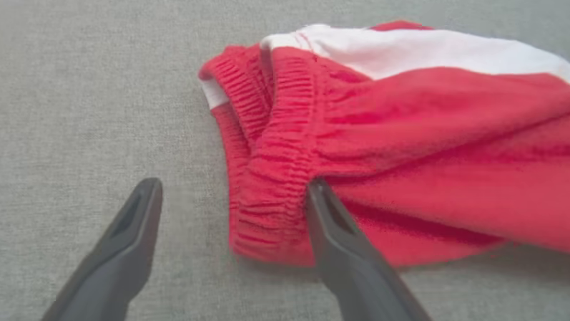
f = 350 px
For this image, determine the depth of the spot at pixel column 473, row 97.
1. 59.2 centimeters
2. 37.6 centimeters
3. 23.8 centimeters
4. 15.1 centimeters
4.

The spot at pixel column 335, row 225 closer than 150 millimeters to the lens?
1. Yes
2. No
1.

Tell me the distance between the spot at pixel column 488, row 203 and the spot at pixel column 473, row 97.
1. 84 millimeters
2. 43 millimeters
2.

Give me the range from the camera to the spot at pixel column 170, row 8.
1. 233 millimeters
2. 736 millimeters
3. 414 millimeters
1.

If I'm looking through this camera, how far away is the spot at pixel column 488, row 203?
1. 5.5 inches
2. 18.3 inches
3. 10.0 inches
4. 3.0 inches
1.

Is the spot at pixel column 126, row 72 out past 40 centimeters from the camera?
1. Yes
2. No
2.

